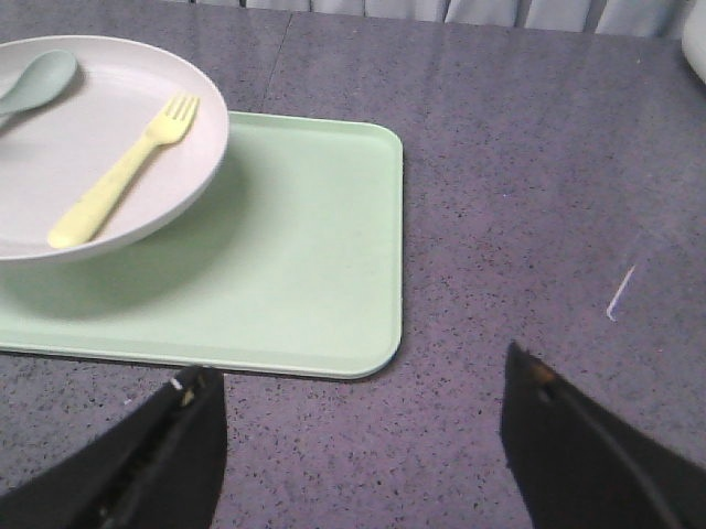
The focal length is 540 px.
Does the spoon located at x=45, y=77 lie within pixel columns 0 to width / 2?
yes
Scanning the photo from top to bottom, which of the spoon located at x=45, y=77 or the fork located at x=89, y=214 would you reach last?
the fork
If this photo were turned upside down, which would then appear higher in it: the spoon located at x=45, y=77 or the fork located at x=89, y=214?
the fork
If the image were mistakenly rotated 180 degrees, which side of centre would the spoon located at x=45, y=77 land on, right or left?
right
